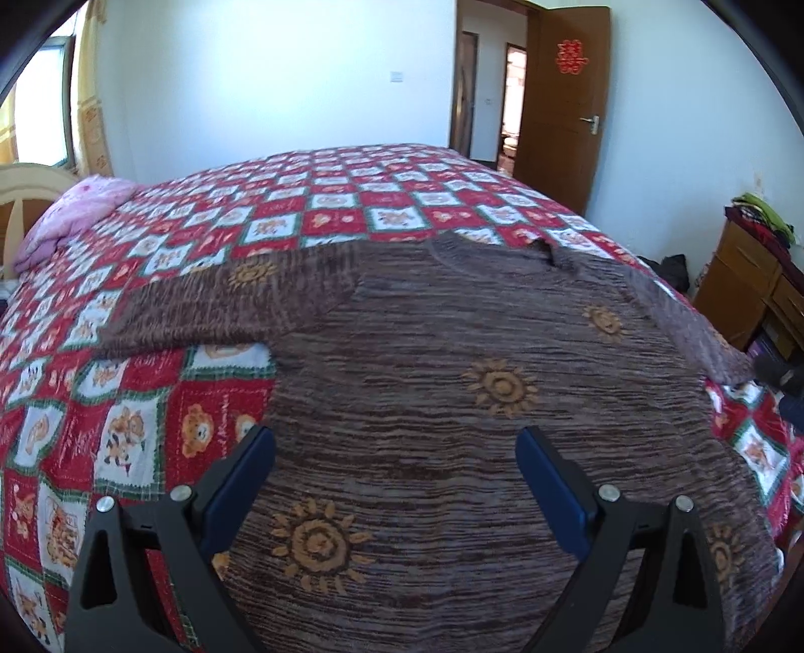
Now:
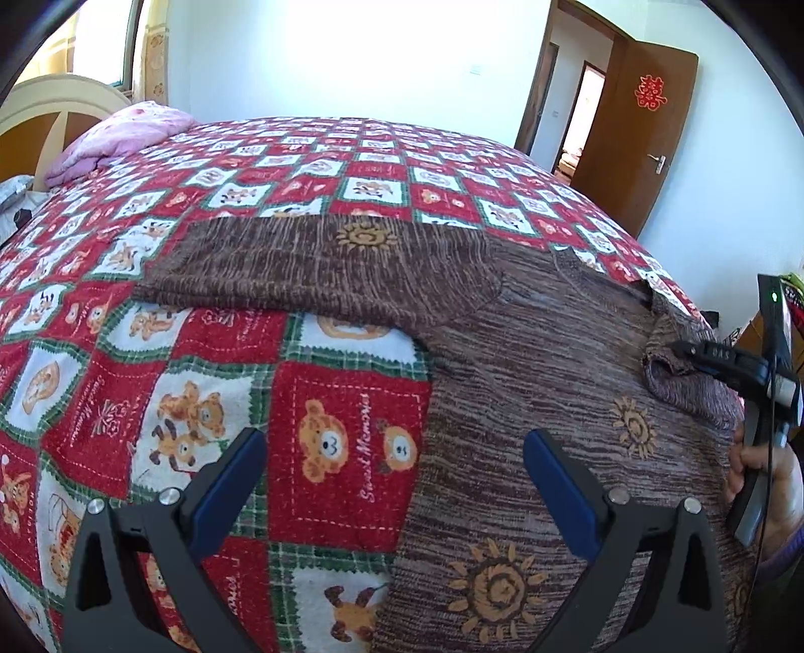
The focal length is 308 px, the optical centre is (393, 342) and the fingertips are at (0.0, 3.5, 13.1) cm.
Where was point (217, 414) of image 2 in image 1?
[140, 423]
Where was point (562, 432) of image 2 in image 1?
[395, 402]
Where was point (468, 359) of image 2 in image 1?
[301, 354]
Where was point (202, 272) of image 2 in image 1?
[136, 330]
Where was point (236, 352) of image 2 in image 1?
[153, 382]
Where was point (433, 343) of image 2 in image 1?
[275, 348]
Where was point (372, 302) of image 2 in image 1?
[238, 326]
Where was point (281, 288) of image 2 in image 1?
[180, 330]
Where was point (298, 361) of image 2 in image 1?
[187, 380]
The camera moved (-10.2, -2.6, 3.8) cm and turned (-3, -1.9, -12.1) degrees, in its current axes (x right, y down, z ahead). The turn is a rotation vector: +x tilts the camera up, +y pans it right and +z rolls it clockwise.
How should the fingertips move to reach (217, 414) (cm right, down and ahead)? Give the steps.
In image 1: (140, 423)
Lens distortion: too large to triangulate
Depth ≈ 13.9 cm
Right of the camera ≈ -9.1 cm
Down from the camera ≈ 3.7 cm
From the fingertips = (right, down, depth) - fingertips = (-9.1, 3.7, 13.9) - (0.0, 3.5, 13.1) = (-9.1, 0.2, 0.8) cm
Between the fingers? no
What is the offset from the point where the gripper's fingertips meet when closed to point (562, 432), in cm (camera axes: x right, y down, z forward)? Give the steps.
In image 1: (395, 402)
Lens distortion: too large to triangulate
Depth ≈ 16.2 cm
Right of the camera ≈ 10.3 cm
Down from the camera ≈ 5.5 cm
From the fingertips = (right, down, depth) - fingertips = (10.3, 5.5, 16.2) - (0.0, 3.5, 13.1) = (10.3, 2.0, 3.1) cm
Between the fingers? no
